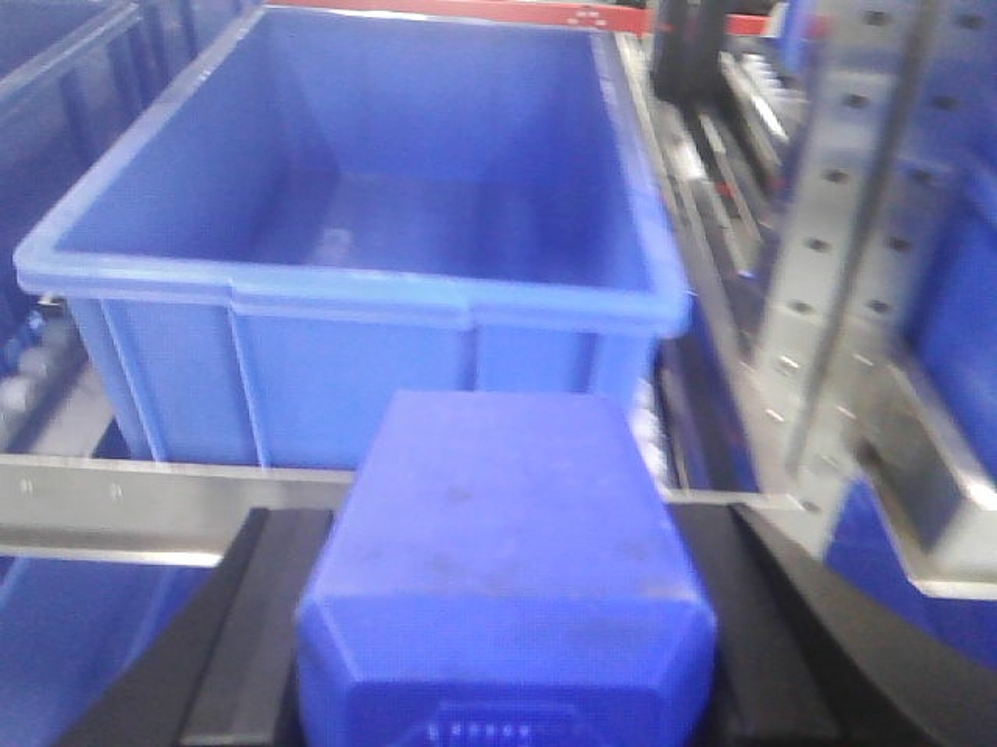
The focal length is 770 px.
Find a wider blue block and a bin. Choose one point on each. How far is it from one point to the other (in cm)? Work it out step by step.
Wider blue block: at (503, 595), depth ≈ 7.3 cm
Bin: at (362, 209), depth ≈ 81.4 cm
Offset across the image ≈ 22.2 cm
Depth offset = 81.4 - 7.3 = 74.1 cm
Distance = √(offset across the image² + depth offset²) = √(22.2² + 74.1²) = 77.4 cm
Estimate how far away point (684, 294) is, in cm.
43.4
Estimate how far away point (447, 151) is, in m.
0.861
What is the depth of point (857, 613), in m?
0.082
